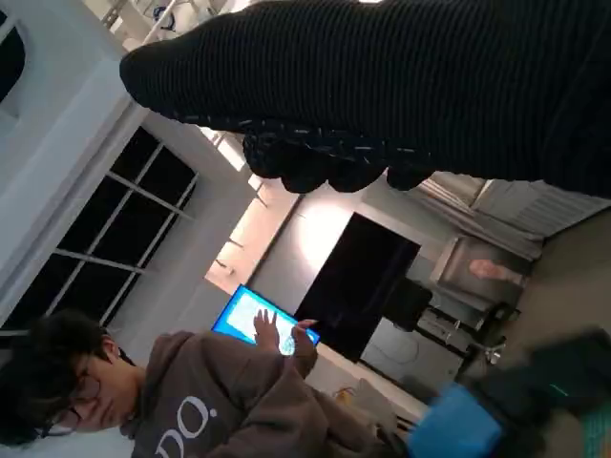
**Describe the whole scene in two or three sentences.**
The view is tilted and shows an indoor room with pale walls, dark gridded windows and a lit screen beside a large black panel. A dark-haired person with glasses and a brownish top with white lettering is at the lower left. A ribbed black object, like a gloved hand or gripper, fills much of the top of the view.

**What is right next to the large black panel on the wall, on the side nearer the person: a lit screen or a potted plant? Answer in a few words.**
A lit screen

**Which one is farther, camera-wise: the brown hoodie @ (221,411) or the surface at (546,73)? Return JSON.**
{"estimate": "brown hoodie @ (221,411)"}

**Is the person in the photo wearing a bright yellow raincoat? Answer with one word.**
No

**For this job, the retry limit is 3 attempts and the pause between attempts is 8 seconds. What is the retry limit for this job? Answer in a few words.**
3 attempts

